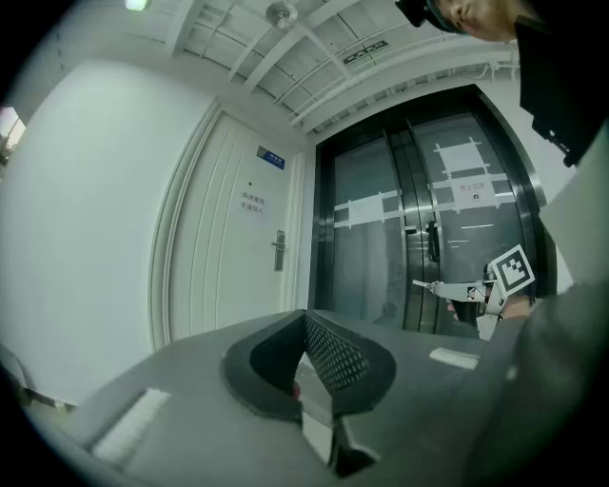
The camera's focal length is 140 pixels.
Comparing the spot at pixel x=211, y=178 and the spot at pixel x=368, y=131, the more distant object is the spot at pixel x=368, y=131.
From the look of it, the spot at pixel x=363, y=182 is 1255 mm from the camera.
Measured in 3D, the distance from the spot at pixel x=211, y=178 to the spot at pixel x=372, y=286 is 1418 mm.
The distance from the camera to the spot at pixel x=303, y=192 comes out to 1366 mm.
